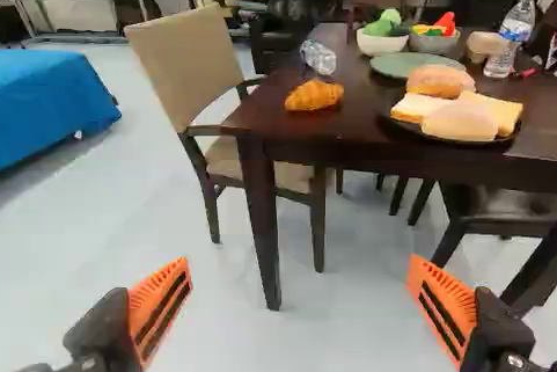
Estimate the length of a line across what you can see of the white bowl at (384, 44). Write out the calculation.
True size ~ 14.3 cm
Edge pixels: (357, 41), (403, 47)
Apparent size = sqrt((403 - 357)**2 + (47 - 41)**2) = 46 px
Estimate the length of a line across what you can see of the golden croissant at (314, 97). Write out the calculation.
True size ~ 6.2 cm
Edge pixels: (314, 79), (314, 109)
Apparent size = 109 - 79 = 30 px
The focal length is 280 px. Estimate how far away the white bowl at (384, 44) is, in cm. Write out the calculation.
Distance = focal length * true size / apparent size = 280 * 14.3 / 46 = 87.0 cm
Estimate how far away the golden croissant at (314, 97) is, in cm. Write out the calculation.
Distance = focal length * true size / apparent size = 280 * 6.2 / 30 = 57.9 cm
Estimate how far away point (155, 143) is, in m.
1.934
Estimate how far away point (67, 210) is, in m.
1.422
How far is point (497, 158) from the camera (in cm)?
44.7
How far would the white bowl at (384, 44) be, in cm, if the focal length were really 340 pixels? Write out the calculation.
Distance = focal length * true size / apparent size = 340 * 14.3 / 46 = 105.7 cm
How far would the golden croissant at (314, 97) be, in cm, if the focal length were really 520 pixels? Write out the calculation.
Distance = focal length * true size / apparent size = 520 * 6.2 / 30 = 107.5 cm
